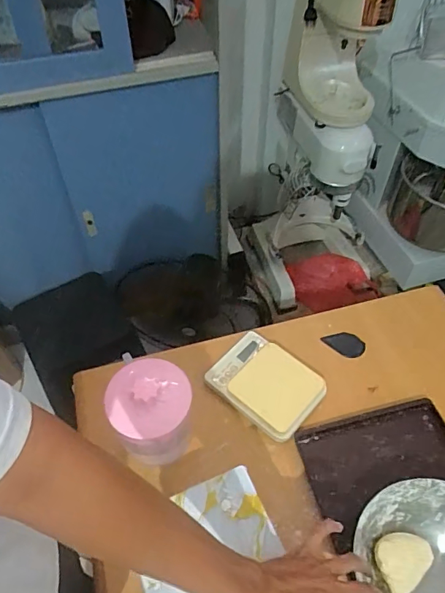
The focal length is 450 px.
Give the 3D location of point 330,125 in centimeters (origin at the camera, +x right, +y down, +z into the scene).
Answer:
(31.5, -49.8, 133.8)

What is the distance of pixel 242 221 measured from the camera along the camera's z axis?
6.667 feet

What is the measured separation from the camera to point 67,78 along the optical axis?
1.033 meters

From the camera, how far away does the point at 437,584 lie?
0.605 metres

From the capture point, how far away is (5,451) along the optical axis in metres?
0.274

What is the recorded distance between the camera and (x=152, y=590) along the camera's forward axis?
487 millimetres

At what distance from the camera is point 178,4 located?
4.159ft

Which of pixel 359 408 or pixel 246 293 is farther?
pixel 246 293

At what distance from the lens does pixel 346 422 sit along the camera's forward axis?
29.70 inches

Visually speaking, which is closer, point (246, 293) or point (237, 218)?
point (246, 293)

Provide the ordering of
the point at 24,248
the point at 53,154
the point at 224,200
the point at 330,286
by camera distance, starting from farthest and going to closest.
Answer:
the point at 224,200 → the point at 330,286 → the point at 24,248 → the point at 53,154

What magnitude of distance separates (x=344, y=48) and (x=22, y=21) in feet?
2.655

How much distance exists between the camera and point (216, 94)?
47.66 inches

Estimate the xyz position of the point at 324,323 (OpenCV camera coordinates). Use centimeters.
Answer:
(19.6, 5.2, 87.9)

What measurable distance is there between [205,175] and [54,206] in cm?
48.0

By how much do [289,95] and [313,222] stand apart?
1.626ft

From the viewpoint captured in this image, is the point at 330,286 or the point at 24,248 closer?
the point at 24,248

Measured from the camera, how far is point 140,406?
0.601 metres

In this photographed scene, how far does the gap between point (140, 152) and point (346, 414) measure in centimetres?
95.8

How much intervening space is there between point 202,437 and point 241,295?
41.37 inches

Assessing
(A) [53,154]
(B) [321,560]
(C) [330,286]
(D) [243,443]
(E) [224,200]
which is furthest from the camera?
(E) [224,200]

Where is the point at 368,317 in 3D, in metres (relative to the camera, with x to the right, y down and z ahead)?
(0.279, 0.041, 0.874)

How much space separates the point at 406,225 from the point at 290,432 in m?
1.399
